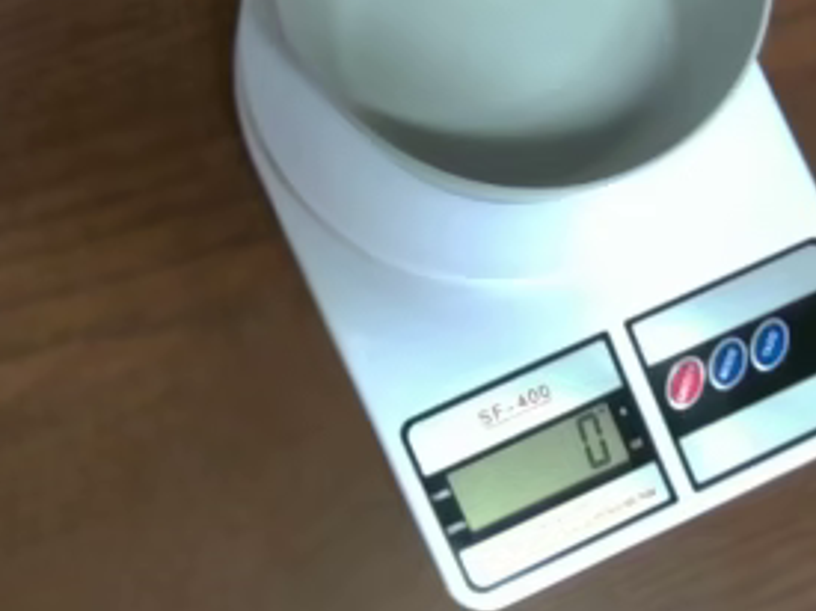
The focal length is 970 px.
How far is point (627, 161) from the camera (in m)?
0.24
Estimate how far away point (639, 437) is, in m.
0.29
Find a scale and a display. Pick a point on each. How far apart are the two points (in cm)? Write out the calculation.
Scale: at (606, 342), depth ≈ 28.6 cm
Display: at (568, 452), depth ≈ 28.5 cm
Difference across the image ≈ 3.4 cm
Depth difference = 28.6 - 28.5 = 0.1 cm
Straight-line distance = sqrt(difference across the image^2 + depth difference^2) = sqrt(3.4^2 + 0.1^2) = 3.4 cm
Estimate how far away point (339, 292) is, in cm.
27.8
